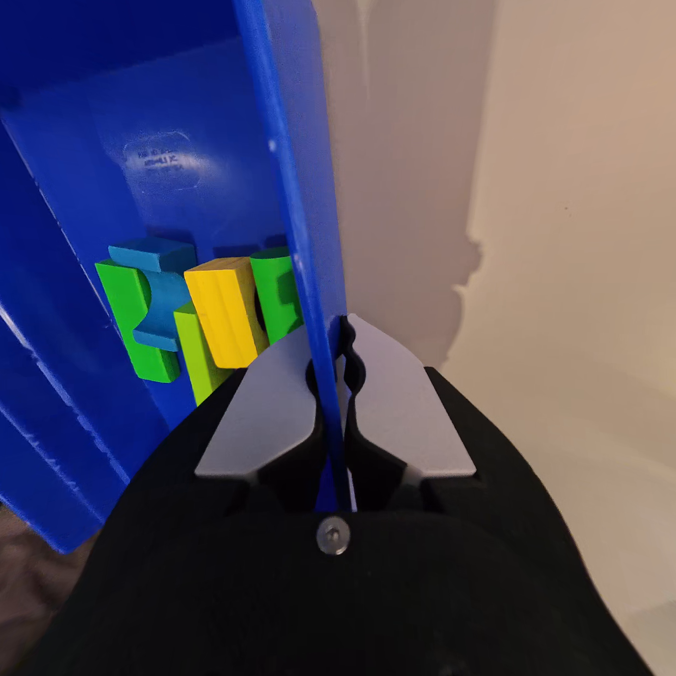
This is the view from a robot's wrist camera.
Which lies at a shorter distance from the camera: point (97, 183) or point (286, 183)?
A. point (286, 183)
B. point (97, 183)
A

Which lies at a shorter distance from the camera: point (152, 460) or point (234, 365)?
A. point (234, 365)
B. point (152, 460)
B

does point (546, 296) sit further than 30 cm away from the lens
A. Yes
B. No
B

